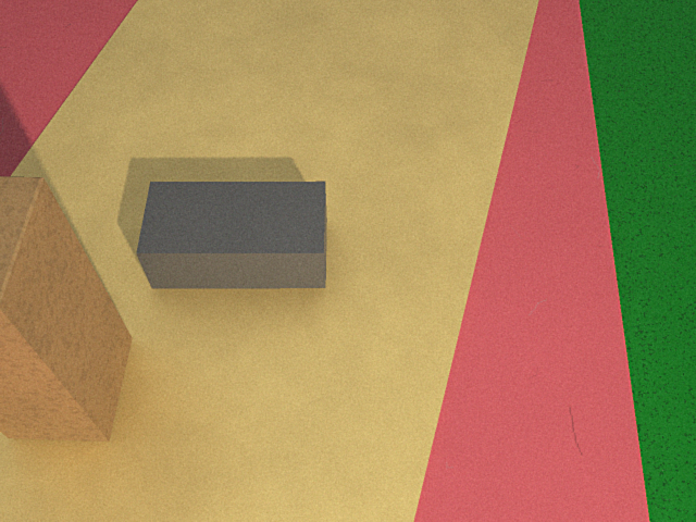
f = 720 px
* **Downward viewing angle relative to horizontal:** 57 deg
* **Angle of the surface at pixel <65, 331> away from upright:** 0 deg
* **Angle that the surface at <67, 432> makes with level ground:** 90 deg
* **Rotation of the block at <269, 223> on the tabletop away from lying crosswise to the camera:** 0 deg
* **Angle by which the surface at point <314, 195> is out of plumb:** 90 deg
